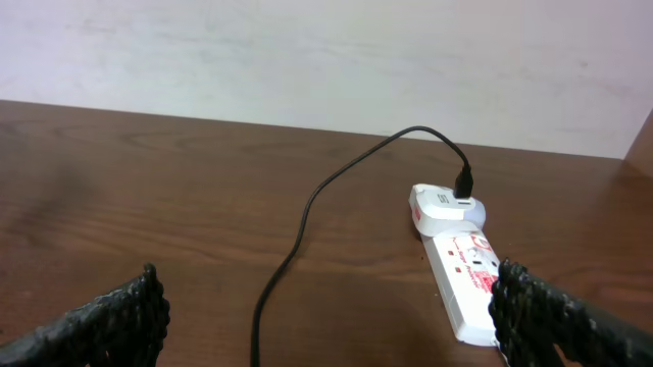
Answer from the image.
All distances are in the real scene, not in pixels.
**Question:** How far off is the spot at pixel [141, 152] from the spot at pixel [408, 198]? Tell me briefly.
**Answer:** 0.396 m or so.

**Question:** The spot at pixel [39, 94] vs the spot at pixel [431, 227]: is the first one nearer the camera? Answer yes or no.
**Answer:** No

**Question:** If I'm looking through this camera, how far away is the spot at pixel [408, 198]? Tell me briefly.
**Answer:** It's about 0.439 m away.

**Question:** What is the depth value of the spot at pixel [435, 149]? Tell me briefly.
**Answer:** Maybe 0.572 m.

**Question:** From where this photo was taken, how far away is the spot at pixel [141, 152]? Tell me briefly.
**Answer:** 0.494 m from the camera.

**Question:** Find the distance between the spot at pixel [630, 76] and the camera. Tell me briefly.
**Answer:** Around 0.552 m.

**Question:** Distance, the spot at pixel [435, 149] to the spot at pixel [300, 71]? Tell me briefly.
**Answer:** Approximately 0.267 m.

